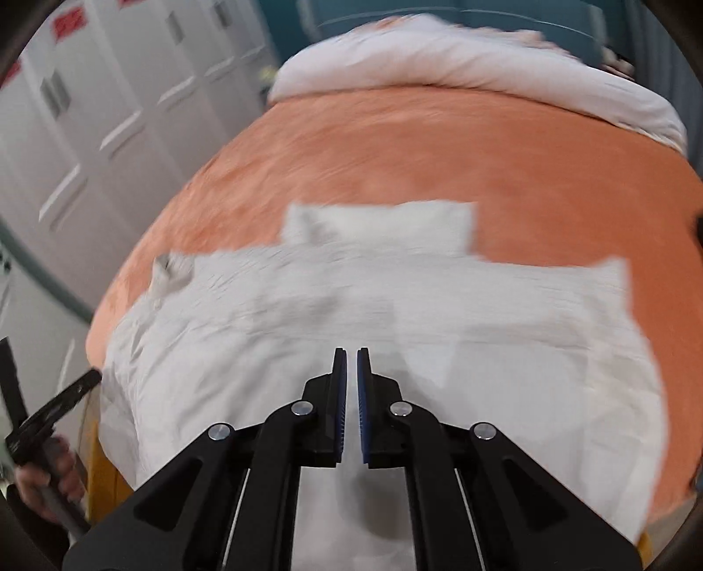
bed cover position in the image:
(440, 145)
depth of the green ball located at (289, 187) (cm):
not in this picture
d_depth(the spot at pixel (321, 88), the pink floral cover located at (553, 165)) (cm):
not in frame
